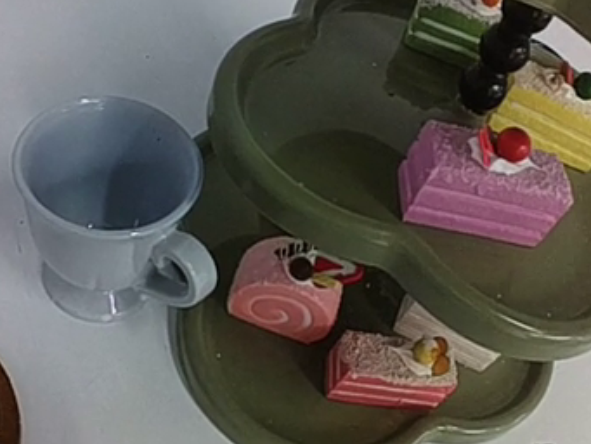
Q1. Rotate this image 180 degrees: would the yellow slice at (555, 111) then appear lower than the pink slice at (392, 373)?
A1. Yes

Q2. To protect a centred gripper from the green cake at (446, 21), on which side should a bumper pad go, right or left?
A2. Right

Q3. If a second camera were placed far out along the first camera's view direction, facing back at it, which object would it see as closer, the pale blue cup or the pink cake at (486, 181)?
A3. The pale blue cup

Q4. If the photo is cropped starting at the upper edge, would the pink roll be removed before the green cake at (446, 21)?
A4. No

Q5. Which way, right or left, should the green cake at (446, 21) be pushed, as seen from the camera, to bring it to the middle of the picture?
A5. Left

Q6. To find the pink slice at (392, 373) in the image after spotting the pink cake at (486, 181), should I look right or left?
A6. Left

